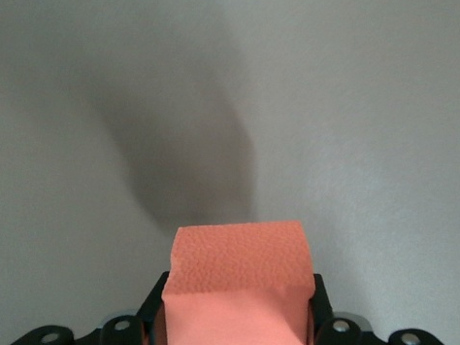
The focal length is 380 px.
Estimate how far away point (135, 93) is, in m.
0.224
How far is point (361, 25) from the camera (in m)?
0.222
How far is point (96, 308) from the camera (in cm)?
26.6
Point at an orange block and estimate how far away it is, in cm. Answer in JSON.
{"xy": [239, 291], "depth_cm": 13.1}
